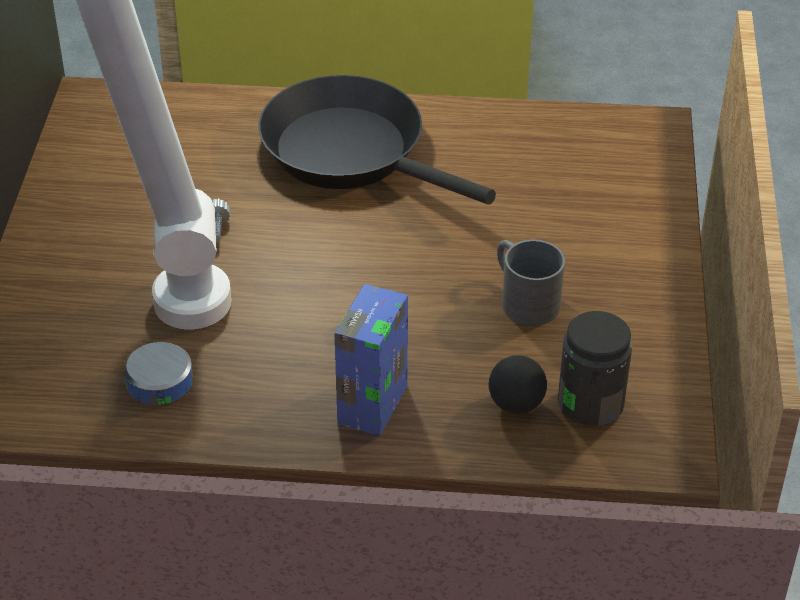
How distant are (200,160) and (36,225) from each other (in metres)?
0.26

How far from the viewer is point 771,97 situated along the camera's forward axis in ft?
12.69

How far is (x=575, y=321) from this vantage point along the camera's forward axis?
2.06 m

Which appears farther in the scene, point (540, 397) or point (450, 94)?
point (450, 94)

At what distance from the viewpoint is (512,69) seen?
3663mm

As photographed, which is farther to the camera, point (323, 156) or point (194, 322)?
point (323, 156)

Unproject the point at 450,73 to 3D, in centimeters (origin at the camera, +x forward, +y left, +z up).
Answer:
(368.3, -11.0, 49.2)

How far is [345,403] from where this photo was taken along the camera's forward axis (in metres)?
2.08

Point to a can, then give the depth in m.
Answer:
[158, 373], 2.128 m

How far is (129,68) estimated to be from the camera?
196.4 cm

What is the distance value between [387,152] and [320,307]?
338mm

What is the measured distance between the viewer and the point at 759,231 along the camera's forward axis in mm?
2152

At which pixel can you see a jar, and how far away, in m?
(594, 368), 2.036 m

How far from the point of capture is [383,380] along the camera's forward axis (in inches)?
80.57

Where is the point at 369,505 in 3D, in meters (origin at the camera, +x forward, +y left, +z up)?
(1.573, 0.028, -0.191)

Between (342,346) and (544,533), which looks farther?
(342,346)

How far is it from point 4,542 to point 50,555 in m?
0.05

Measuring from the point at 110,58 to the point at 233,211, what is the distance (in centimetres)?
49.1

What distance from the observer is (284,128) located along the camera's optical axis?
2539mm
